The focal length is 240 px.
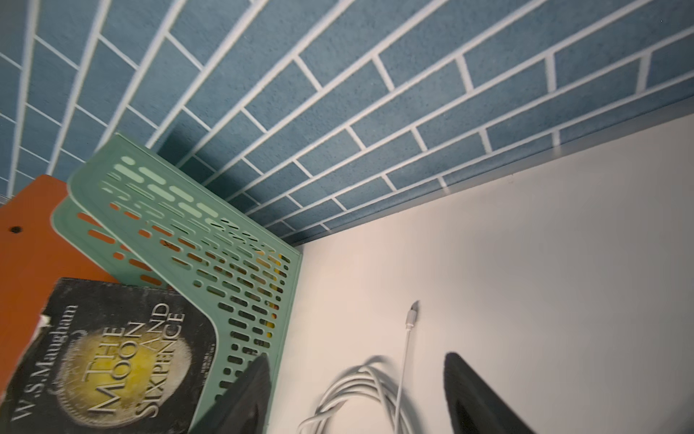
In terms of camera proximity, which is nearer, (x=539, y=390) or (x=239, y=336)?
(x=539, y=390)

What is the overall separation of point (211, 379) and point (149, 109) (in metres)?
0.30

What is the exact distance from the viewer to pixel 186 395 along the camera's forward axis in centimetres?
28.0

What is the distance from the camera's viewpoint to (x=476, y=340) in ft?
0.69

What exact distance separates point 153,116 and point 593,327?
484mm

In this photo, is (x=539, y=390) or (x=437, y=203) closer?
(x=539, y=390)

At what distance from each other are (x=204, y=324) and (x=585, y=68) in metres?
0.47

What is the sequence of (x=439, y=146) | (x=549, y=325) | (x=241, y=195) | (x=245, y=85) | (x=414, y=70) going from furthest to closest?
(x=241, y=195), (x=439, y=146), (x=245, y=85), (x=414, y=70), (x=549, y=325)

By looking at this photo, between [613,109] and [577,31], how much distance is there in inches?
3.52

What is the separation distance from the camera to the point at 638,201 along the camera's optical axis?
0.20 meters

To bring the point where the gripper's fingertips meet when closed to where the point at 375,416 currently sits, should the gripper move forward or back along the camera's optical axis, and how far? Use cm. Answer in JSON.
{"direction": "back", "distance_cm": 3.0}

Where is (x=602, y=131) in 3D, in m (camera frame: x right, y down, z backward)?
(0.247, -0.086, -0.239)

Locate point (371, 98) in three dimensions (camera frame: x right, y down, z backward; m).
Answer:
(0.022, -0.123, -0.256)

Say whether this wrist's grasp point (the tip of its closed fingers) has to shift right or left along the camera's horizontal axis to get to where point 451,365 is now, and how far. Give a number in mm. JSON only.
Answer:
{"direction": "right", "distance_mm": 34}

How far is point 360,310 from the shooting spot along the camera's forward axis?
0.30 metres

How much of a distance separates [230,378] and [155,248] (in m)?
0.16

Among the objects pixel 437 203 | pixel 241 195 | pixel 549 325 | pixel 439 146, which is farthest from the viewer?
pixel 241 195

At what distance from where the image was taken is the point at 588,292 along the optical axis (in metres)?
0.18

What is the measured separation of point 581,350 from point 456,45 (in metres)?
0.24

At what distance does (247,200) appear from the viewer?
1.367ft

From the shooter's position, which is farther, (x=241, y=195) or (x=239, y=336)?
(x=241, y=195)

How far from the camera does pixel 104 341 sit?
0.856 feet

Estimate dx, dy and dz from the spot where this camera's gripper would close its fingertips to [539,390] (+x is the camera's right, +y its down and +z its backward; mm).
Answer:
(134, 60, -78)

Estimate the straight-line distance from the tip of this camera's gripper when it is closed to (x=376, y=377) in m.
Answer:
0.16

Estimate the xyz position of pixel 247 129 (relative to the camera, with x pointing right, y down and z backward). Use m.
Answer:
(-0.130, -0.111, -0.305)

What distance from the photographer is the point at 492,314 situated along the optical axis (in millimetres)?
215

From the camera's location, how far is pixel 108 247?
29.2cm
